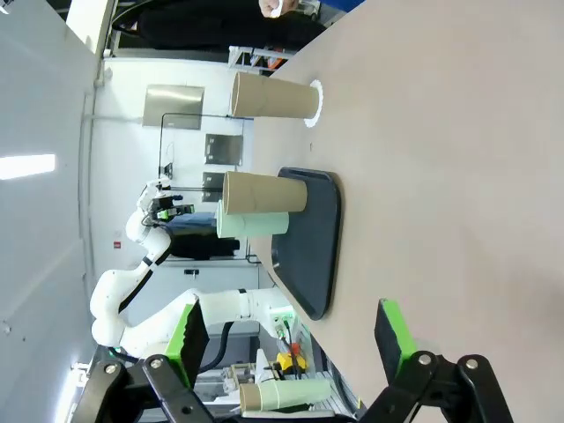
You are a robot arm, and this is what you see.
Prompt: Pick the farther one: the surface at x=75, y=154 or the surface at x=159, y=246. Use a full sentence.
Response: Of the surface at x=75, y=154 and the surface at x=159, y=246, the one with the larger depth is the surface at x=75, y=154.

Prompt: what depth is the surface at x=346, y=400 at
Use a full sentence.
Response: Along the camera's viewing axis, the surface at x=346, y=400 is 0.709 meters out.

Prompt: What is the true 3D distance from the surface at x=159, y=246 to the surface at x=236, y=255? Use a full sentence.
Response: Taking depth into account, the surface at x=159, y=246 and the surface at x=236, y=255 are 3.478 meters apart.

